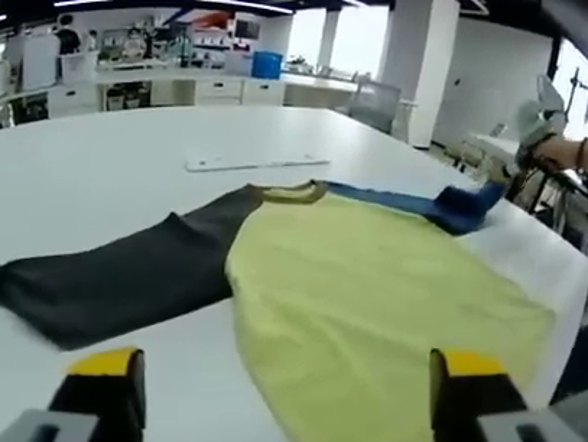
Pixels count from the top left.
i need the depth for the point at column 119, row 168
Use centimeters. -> About 48.1 cm.
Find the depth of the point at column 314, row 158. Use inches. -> Somewhere near 26.0 in.
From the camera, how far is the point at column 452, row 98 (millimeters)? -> Looks like 4485 mm.
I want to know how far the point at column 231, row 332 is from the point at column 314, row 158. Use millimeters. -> They're about 491 mm apart.
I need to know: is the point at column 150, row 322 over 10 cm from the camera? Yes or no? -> Yes.
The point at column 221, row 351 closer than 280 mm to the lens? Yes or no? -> Yes.
